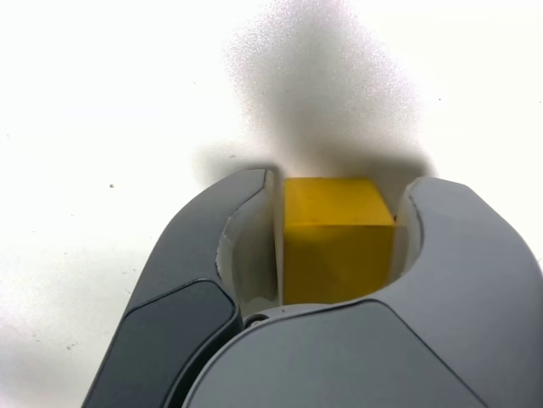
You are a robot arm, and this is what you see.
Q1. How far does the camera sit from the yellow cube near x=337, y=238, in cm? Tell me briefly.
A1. The yellow cube near x=337, y=238 sits 11.6 centimeters from the camera.

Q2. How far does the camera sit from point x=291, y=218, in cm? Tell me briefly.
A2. Point x=291, y=218 sits 11.9 centimeters from the camera.

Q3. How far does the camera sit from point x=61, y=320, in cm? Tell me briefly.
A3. Point x=61, y=320 sits 20.7 centimeters from the camera.

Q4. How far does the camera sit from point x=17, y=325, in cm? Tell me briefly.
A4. Point x=17, y=325 sits 21.1 centimeters from the camera.

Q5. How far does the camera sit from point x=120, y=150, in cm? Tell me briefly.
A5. Point x=120, y=150 sits 15.0 centimeters from the camera.

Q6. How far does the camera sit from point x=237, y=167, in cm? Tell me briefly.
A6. Point x=237, y=167 sits 15.2 centimeters from the camera.

